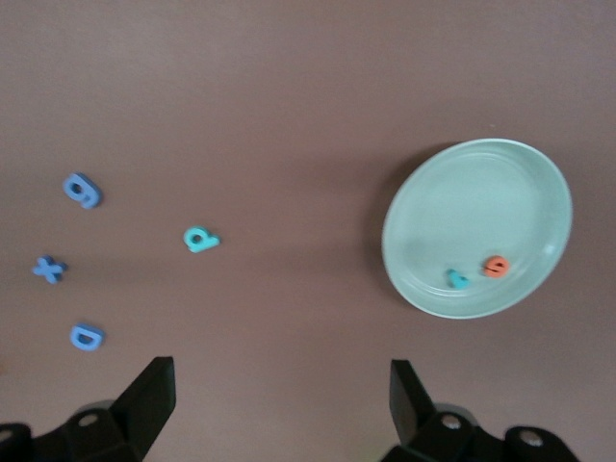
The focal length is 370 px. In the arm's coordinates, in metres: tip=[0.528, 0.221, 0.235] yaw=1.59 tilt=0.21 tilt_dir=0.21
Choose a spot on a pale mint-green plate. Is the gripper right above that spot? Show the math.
Pale mint-green plate: at (488, 197)
Going straight down, the gripper lands at: (287, 216)
Offset right in the image ≈ 0.212 m
Offset up in the image ≈ 0.017 m
Image right, in the arm's axes = (cos(yaw), sin(yaw)) = (cos(1.59), sin(1.59)) = (-0.019, 1.000)
Image up, in the arm's axes = (-sin(yaw), cos(yaw)) = (-1.000, -0.019)
Move = offset right × image right + offset up × image up = 0.212 × (-0.019, 1.000) + 0.017 × (-1.000, -0.019) = (-0.021, 0.212) m
Target = tip + move = (0.528, 0.221) + (-0.021, 0.212) = (0.507, 0.433) m
Length of the move = √((-0.021)² + 0.212²) = 0.213 m
Lined up (within 0.02 m)? 0.213 ≥ 0.02, so no
